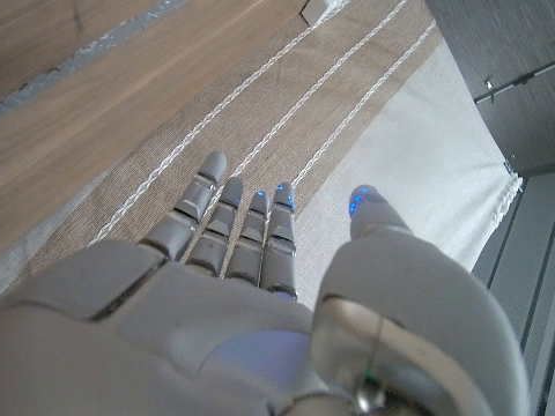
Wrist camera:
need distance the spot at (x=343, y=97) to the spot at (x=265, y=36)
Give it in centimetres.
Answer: about 22 cm
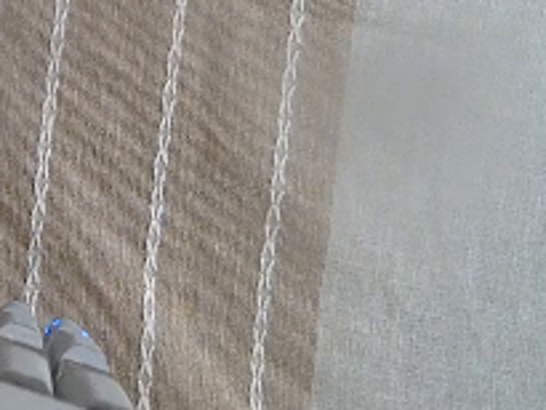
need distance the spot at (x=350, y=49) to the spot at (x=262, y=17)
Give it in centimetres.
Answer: about 8 cm
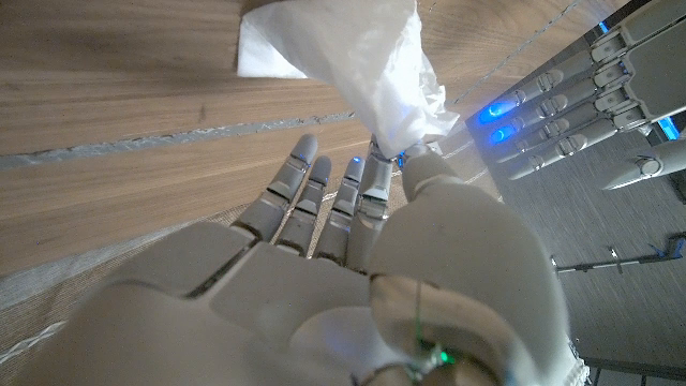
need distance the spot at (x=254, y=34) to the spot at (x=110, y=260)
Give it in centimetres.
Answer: about 41 cm
